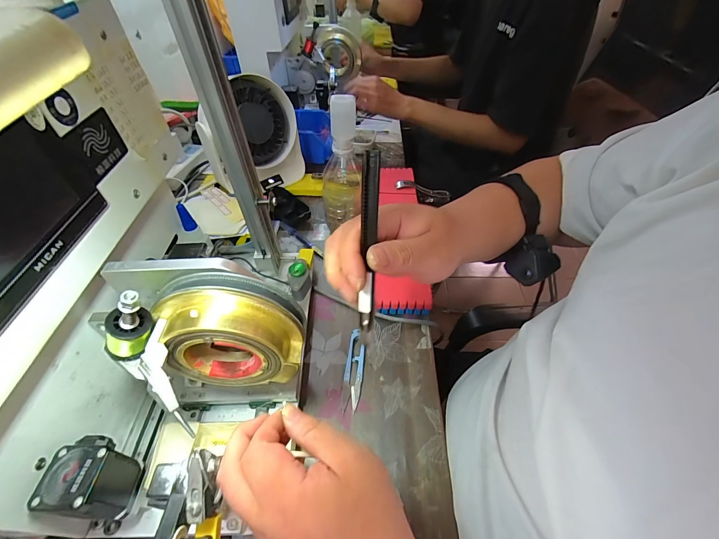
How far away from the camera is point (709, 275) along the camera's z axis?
0.613ft

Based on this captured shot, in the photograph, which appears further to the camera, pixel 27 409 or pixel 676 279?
pixel 27 409

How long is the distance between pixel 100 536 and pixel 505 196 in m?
0.483

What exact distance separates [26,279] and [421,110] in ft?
2.291

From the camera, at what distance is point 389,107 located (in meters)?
0.703

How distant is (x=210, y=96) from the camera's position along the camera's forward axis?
316 millimetres

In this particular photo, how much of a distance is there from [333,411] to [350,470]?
0.188 m

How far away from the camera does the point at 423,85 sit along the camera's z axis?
1032 millimetres

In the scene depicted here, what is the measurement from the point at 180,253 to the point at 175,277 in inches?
5.87

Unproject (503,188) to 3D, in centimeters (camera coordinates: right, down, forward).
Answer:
(14.5, -8.1, 32.5)

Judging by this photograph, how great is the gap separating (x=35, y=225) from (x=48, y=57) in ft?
0.686

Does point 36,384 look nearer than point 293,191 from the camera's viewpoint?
Yes

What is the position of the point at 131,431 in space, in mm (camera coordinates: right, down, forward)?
(-241, 172, 342)

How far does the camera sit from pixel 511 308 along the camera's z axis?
0.503 meters

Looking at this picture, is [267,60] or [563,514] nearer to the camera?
[563,514]

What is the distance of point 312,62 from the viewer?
0.758 metres

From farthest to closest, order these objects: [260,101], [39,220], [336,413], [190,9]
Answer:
[260,101] > [336,413] > [190,9] > [39,220]

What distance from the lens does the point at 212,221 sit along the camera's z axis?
544 mm

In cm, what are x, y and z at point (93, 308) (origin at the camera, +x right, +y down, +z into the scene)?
(-24.2, 3.6, 29.5)

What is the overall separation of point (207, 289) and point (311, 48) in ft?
2.404

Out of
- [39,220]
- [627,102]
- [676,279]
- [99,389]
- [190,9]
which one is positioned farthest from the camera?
[627,102]

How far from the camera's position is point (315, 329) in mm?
445

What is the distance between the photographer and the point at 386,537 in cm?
18.6
